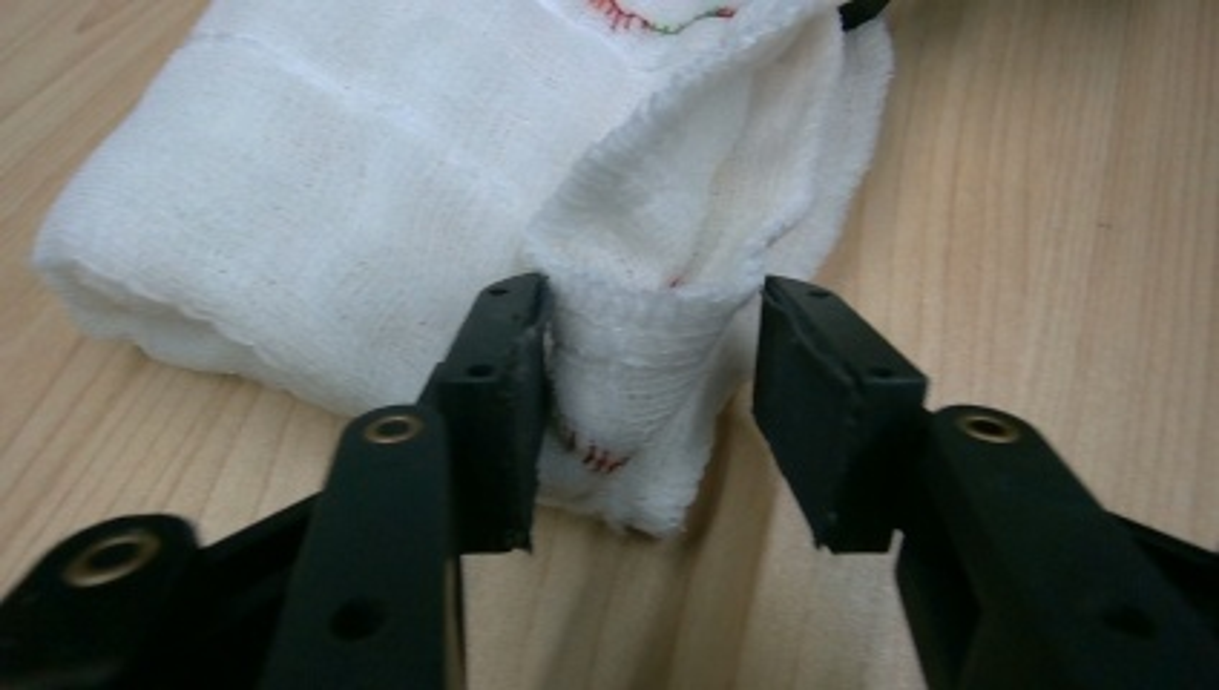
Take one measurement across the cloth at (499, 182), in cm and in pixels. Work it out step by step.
Real span ≈ 10.5 cm
Edge pixels: (171, 62), (759, 278)
Span in the image = √((759 - 171)² + (278 - 62)²) = 626 px
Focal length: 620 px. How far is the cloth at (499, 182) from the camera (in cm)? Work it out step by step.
Depth = focal length · real span / span in the image = 620 · 10.5 / 626 = 10.4 cm
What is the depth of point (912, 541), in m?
0.071
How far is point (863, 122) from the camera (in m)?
0.129
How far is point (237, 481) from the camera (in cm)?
10.9
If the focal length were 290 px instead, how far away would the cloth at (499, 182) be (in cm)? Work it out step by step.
Depth = focal length · real span / span in the image = 290 · 10.5 / 626 = 4.9 cm
